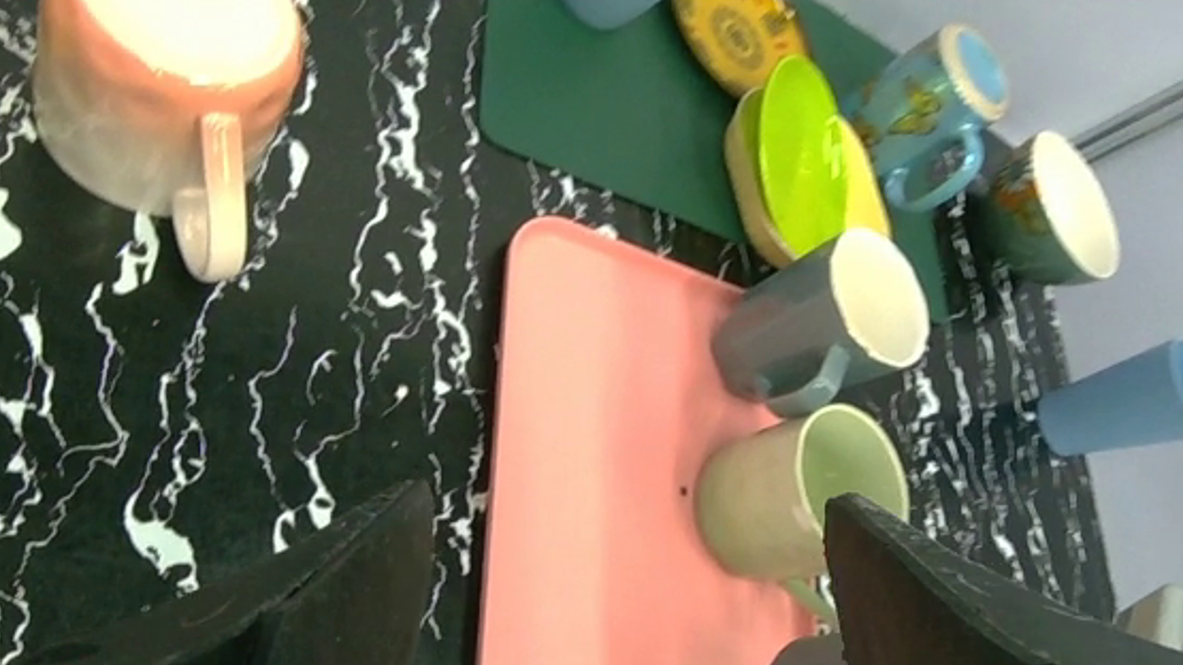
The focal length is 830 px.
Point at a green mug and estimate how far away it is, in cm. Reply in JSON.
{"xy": [766, 484], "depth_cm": 43.5}
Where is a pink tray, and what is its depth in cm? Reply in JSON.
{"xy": [629, 651], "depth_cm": 43.0}
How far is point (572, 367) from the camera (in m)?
0.458
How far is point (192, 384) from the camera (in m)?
0.341
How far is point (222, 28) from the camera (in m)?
0.297
